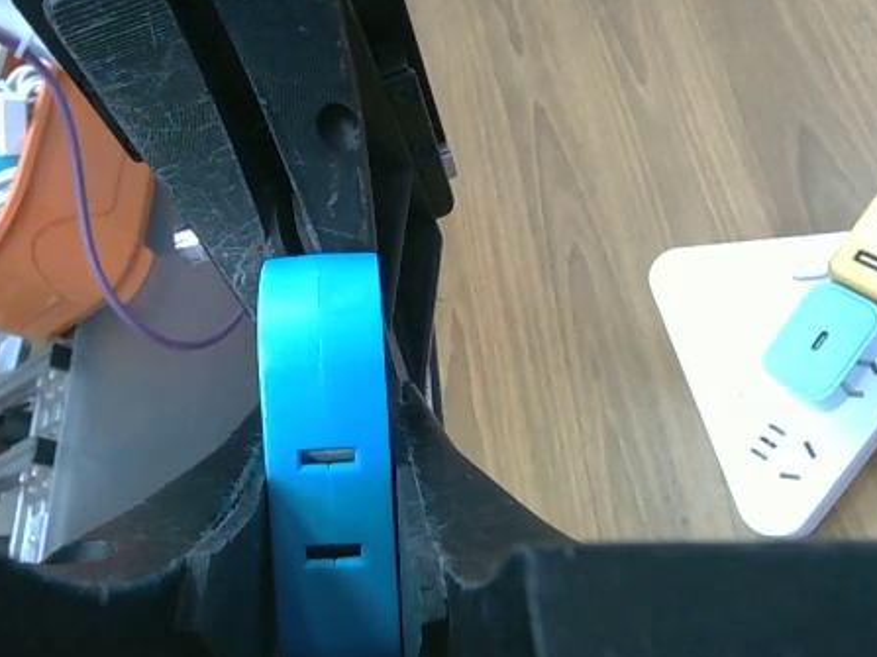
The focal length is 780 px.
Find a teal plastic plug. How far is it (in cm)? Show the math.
Pixel: (832, 330)
Endpoints: (791, 393), (859, 297)
Apparent size = sqrt((859 - 791)^2 + (393 - 297)^2) = 118 px
Real size: about 4.2 cm
Distance from the camera = focal length * real size / apparent size = 780 * 4.2 / 118 = 27.8 cm
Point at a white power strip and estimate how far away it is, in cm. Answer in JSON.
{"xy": [789, 454], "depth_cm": 31.5}
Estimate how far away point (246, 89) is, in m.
0.151
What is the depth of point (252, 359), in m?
0.649
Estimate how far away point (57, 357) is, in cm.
90.6
